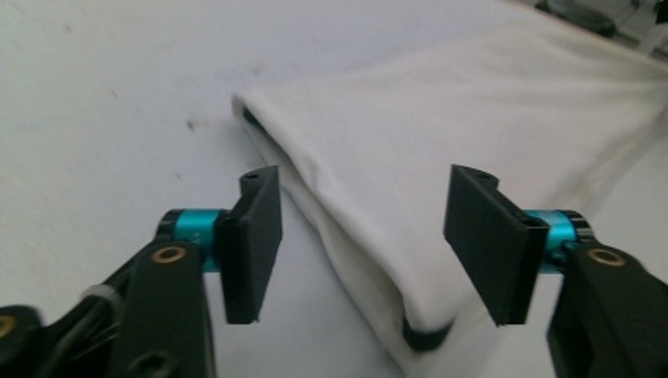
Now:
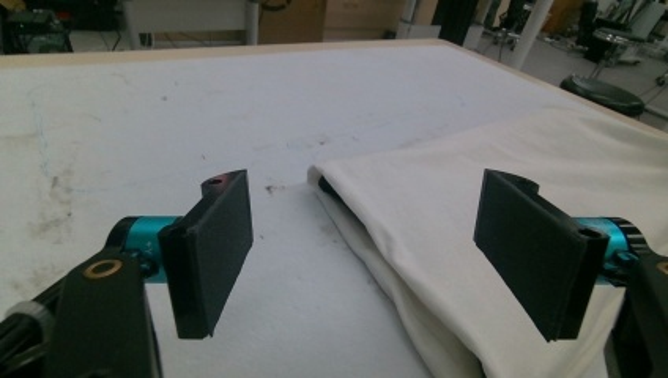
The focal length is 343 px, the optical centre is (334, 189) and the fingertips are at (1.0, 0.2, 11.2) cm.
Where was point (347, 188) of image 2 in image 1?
[272, 118]
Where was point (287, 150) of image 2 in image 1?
[214, 82]
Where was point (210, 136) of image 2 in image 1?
[123, 70]
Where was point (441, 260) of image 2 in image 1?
[374, 188]
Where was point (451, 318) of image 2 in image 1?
[375, 247]
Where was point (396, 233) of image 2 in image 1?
[324, 163]
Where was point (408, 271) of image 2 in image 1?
[334, 201]
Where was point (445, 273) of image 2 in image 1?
[376, 201]
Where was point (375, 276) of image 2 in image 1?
[301, 207]
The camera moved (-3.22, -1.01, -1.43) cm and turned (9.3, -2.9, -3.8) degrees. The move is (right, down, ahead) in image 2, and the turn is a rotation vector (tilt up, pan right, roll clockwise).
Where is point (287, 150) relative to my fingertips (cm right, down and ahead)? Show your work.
Match in image 1: (214, 82)
Lens distortion: small
Corrected for the turn = (214, 82) rotated by (-9.3, 2.9, 3.8) degrees = (242, 135)
Shift in x = 242 - 287 = -45 px
Pixels from centre = 242 - 334 = -92 px
Depth = (focal length * move right - pixels from centre * move ahead) / shift = (343 * (-3.22) - (-92) * (-1.43)) / (-45) = (-1104.46 - 131.56) / (-45) = -1236.02 / (-45) = 27.5 cm
Right of the camera = (x - centre x) * depth / focal length = (287 - 334) * 27.5 / 343 = -3.8 cm
Down from the camera = (y - centre y) * depth / focal length = (150 - 189) * 27.5 / 343 = -3.1 cm
From the fingertips = (right, down, depth) - fingertips = (-3.8, -3.1, 27.5) - (1.0, 0.2, 11.2) = (-4.8, -3.3, 16.3) cm
Would closing now pinch that exact spot? no
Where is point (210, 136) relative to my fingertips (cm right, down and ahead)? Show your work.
Match in image 1: (123, 70)
Lens distortion: small
Corrected for the turn = (123, 70) rotated by (-9.3, 2.9, 3.8) degrees = (161, 120)
Shift in x = 161 - 210 = -49 px
Pixels from centre = 161 - 334 = -173 px
Depth = (focal length * move right - pixels from centre * move ahead) / shift = (343 * (-3.22) - (-173) * (-1.43)) / (-49) = (-1104.46 - 247.39) / (-49) = -1351.85 / (-49) = 27.6 cm
Right of the camera = (x - centre x) * depth / focal length = (210 - 334) * 27.6 / 343 = -10.0 cm
Down from the camera = (y - centre y) * depth / focal length = (136 - 189) * 27.6 / 343 = -4.3 cm
From the fingertips = (right, down, depth) - fingertips = (-10.0, -4.3, 27.6) - (1.0, 0.2, 11.2) = (-11.0, -4.5, 16.4) cm
Would closing now pinch that exact spot? no
